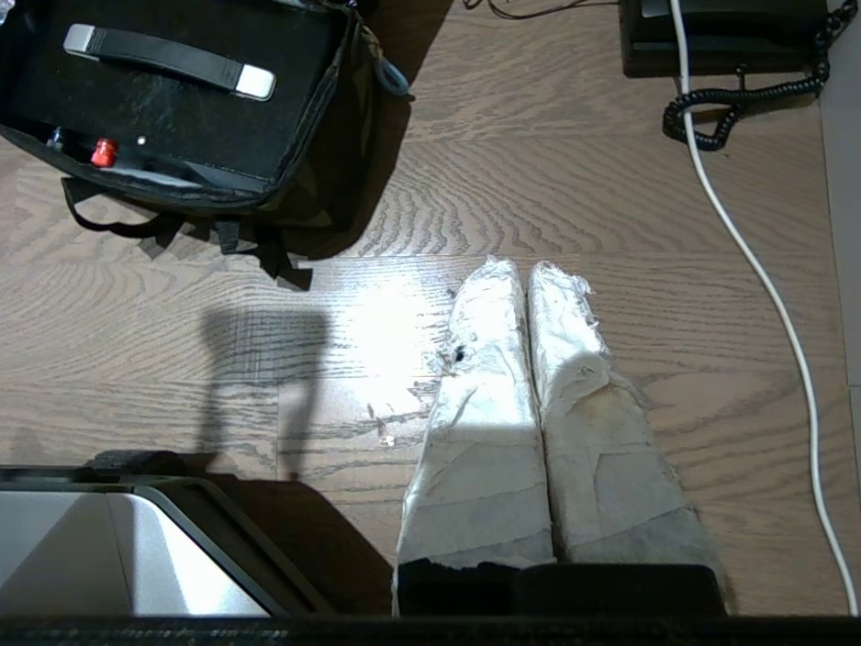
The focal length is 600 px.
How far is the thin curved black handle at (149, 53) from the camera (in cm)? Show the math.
Physical span ≈ 20.0 cm
Edge pixels: (67, 34), (274, 84)
Span in pixels = √((274 - 67)² + (84 - 34)²) = 213 px
Depth = focal length × physical span / span in pixels = 600 × 20.0 / 213 = 56.3 cm
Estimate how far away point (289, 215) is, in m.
0.57
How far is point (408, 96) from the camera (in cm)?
68.1
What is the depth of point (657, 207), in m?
0.65
